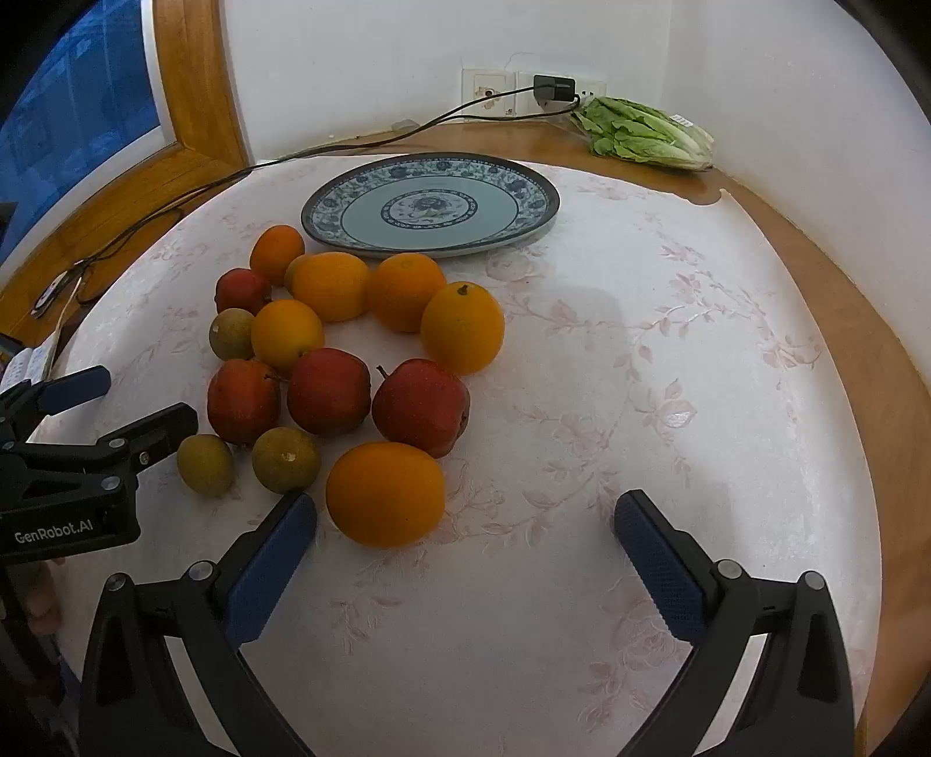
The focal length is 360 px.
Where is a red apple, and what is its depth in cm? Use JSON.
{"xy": [422, 403], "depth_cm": 10.5}
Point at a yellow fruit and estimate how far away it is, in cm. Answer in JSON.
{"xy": [331, 282], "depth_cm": 14.3}
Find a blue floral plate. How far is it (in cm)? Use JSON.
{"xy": [434, 203], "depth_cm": 23.1}
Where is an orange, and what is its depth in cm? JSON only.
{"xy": [386, 492], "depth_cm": 9.0}
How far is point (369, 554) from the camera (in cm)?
10.4
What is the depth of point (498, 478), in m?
0.120
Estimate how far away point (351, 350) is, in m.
0.152
